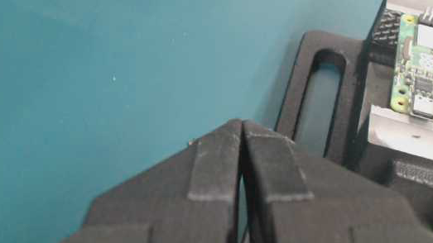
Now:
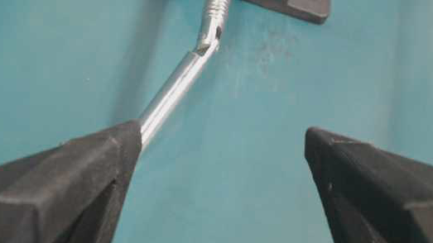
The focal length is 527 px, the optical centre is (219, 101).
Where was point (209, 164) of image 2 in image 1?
out of view
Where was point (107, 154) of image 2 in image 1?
on the gripper
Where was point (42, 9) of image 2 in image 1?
out of view
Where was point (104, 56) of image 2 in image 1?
out of view
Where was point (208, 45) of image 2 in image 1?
out of view
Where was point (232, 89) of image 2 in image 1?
out of view
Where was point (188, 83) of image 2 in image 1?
out of view
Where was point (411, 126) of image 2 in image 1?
out of view
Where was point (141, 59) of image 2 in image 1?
out of view
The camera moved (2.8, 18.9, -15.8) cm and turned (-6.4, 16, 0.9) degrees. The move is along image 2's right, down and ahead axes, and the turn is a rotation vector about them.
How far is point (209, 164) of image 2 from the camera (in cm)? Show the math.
Match in image 1: out of view, so can't triangulate
Depth by eye ≈ 28.4 cm
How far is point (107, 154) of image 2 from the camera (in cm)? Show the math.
Match in image 1: it moves with the camera, so can't triangulate
Depth by eye ≈ 12.8 cm
